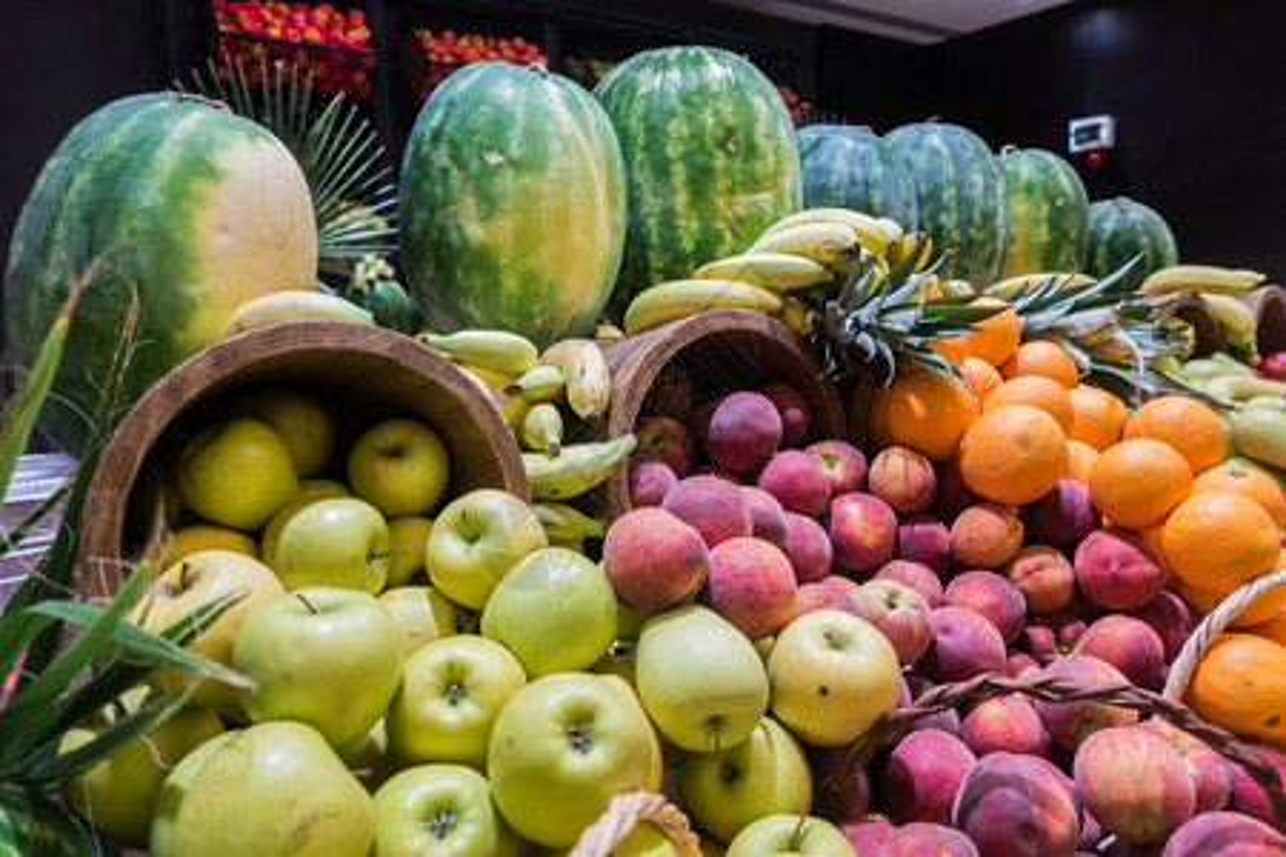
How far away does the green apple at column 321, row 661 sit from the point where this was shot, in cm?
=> Along the camera's viewing axis, the green apple at column 321, row 661 is 60.4 centimetres out.
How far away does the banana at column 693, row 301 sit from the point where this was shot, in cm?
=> Along the camera's viewing axis, the banana at column 693, row 301 is 97.6 centimetres out.
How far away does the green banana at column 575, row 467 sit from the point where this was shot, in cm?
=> Along the camera's viewing axis, the green banana at column 575, row 467 is 82.9 centimetres out.
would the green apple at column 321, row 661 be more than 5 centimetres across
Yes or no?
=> yes
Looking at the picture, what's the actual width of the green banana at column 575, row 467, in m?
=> Side to side, the width of the green banana at column 575, row 467 is about 0.037 metres.
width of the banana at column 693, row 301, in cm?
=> A gripper closing on the banana at column 693, row 301 needs an opening of about 2.9 centimetres.
